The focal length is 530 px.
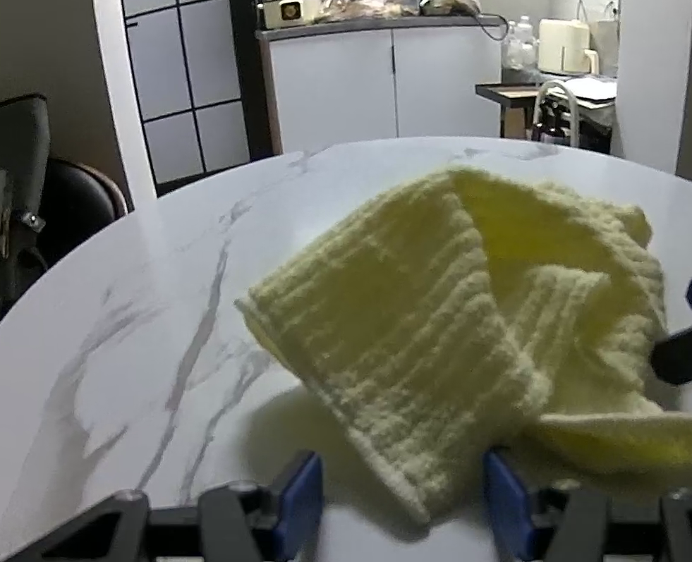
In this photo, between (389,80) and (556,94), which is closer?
(556,94)

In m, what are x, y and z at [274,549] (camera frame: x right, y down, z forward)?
(-0.016, 0.054, 0.096)

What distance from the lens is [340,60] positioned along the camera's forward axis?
5.615ft

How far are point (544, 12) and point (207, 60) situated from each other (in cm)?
141.8

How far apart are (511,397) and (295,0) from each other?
1753 millimetres

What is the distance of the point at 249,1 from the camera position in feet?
5.768

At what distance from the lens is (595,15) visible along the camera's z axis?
165.9 cm

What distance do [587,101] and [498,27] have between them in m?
0.878

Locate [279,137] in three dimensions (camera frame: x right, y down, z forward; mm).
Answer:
(-241, -510, 1799)

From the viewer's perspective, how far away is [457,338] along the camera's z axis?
0.140 meters

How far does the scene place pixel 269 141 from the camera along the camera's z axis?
6.048ft

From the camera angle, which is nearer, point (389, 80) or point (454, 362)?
point (454, 362)

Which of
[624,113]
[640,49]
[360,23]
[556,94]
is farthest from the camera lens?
[360,23]

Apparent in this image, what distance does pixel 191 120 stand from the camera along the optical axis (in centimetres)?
220.0

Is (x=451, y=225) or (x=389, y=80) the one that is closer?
(x=451, y=225)

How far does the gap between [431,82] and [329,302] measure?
6.113 ft

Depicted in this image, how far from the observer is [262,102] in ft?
5.882

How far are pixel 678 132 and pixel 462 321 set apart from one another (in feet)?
3.516

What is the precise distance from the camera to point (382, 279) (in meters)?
0.149

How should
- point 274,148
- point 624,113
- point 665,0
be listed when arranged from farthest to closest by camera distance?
point 274,148
point 624,113
point 665,0

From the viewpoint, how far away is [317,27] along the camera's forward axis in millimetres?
1630

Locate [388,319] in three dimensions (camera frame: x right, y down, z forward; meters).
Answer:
(0.012, 0.011, 0.147)

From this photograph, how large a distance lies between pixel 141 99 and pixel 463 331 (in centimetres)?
232.3
